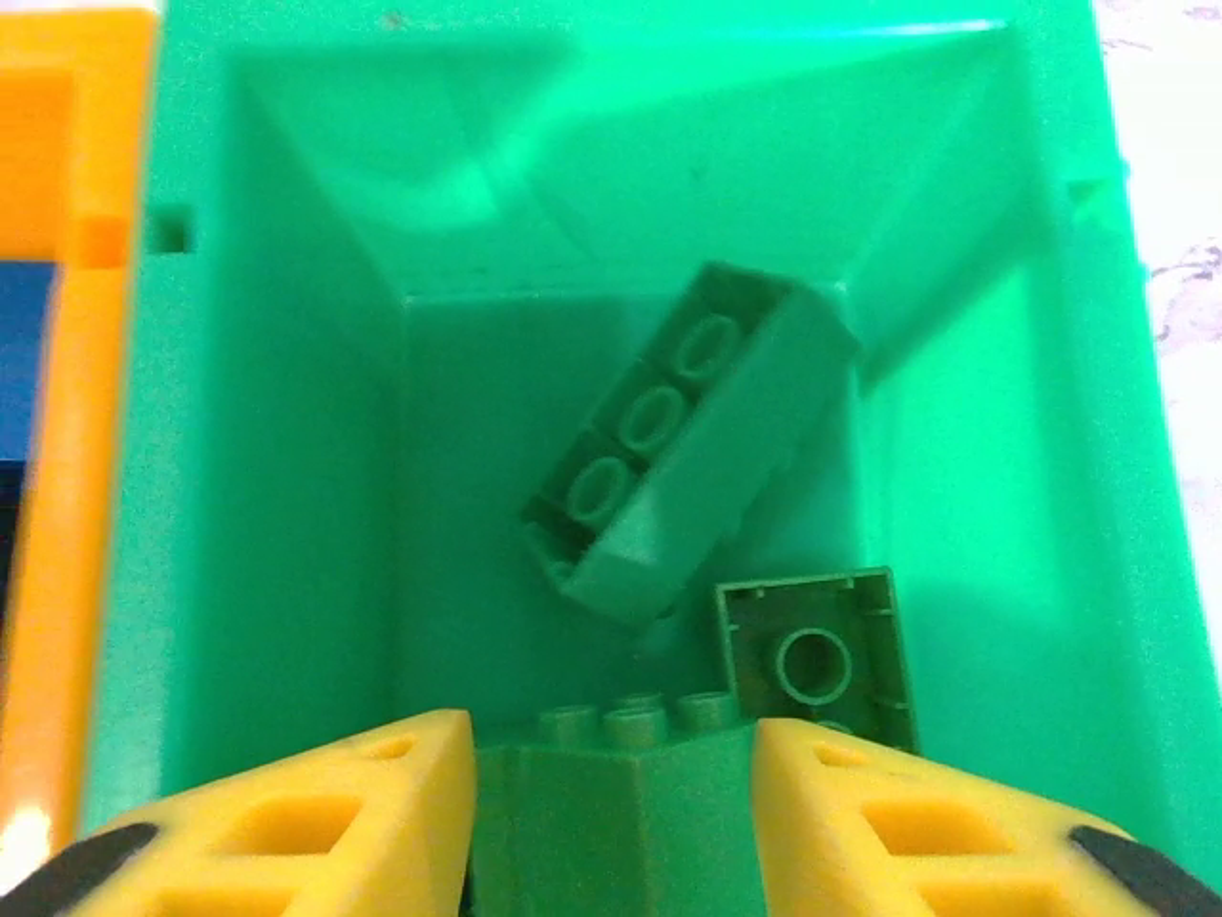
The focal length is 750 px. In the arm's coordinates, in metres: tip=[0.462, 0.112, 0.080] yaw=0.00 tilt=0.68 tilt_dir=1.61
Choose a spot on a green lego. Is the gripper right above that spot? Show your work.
Green lego: pixel (812, 648)
Going straight down, the gripper lands at: (619, 743)
Gap right in the image ≈ 0.034 m
Gap up in the image ≈ 0.013 m
Image right, in the arm's axes = (cos(yaw), sin(yaw)) = (cos(0.00), sin(0.00)) = (1.000, 0.000)
Image up, in the arm's axes = (-sin(yaw), cos(yaw)) = (0.000, 1.000)
Move = gap right × image right + gap up × image up = 0.034 × (1.000, 0.000) + 0.013 × (0.000, 1.000) = (0.034, 0.013) m
New position = tip + move = (0.462, 0.112) + (0.034, 0.013) = (0.496, 0.125) m
Length of the move = √(0.034² + 0.013²) = 0.036 m
Lined up (within 0.02 m)? 0.036 ≥ 0.02, so no
